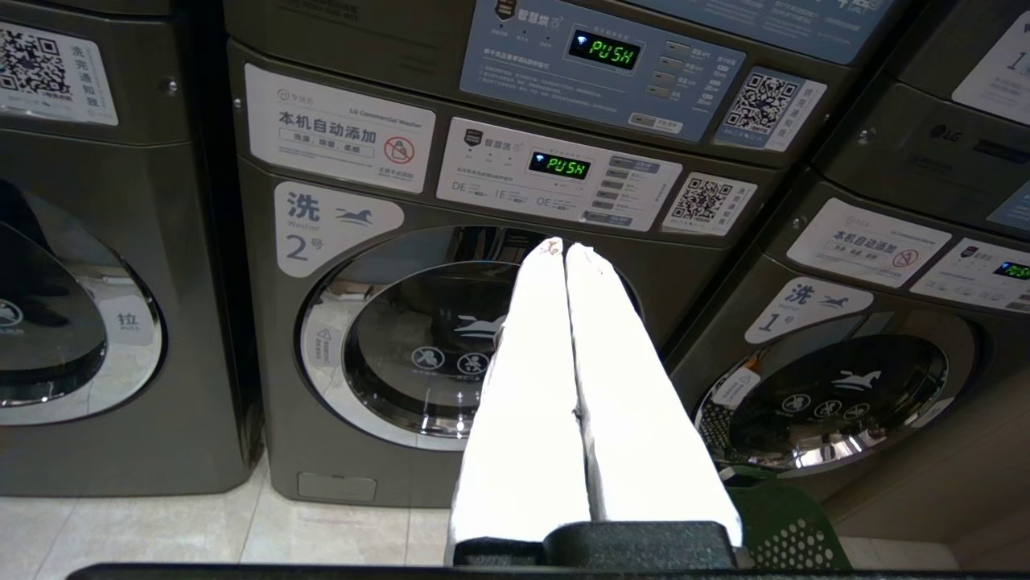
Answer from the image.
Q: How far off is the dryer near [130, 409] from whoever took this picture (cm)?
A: Roughly 87.1 centimeters from the viewpoint.
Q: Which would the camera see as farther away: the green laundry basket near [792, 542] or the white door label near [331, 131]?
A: It would be the green laundry basket.
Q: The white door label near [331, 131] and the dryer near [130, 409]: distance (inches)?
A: That's roughly 25.7 inches.
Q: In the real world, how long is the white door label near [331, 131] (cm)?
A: I'd put the white door label near [331, 131] at 18.8 centimeters.
